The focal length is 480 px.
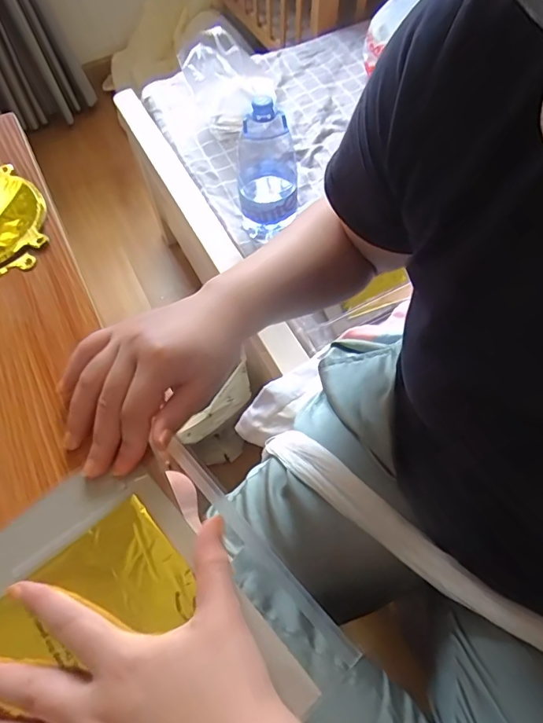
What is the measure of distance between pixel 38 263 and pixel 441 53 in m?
0.339

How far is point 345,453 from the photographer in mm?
493

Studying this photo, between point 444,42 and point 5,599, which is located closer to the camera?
point 444,42

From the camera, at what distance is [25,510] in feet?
0.980

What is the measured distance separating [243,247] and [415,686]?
0.678 m

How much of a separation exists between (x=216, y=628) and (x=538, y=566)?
0.254 m

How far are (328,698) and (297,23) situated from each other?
154.7cm

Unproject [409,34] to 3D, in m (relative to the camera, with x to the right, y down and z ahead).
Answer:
(0.074, -0.176, 0.256)

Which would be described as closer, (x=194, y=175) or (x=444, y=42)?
(x=444, y=42)

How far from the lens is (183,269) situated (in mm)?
1431

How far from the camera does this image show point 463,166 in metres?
0.251

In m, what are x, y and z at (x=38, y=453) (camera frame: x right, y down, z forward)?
(-0.156, 0.062, 0.321)

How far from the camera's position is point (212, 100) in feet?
3.252

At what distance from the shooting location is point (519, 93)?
21.9 cm

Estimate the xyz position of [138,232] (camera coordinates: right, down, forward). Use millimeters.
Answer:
(-439, -426, 1567)

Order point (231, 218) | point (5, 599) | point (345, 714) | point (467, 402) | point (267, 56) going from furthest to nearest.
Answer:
point (267, 56)
point (231, 218)
point (345, 714)
point (467, 402)
point (5, 599)

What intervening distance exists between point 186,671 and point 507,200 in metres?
0.279

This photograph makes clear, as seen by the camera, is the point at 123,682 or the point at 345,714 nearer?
the point at 123,682

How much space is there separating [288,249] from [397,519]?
0.906 feet

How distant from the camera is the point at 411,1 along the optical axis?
0.926 m

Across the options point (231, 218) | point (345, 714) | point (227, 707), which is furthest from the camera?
point (231, 218)

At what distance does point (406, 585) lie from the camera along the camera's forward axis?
0.521m

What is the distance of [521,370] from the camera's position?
276mm
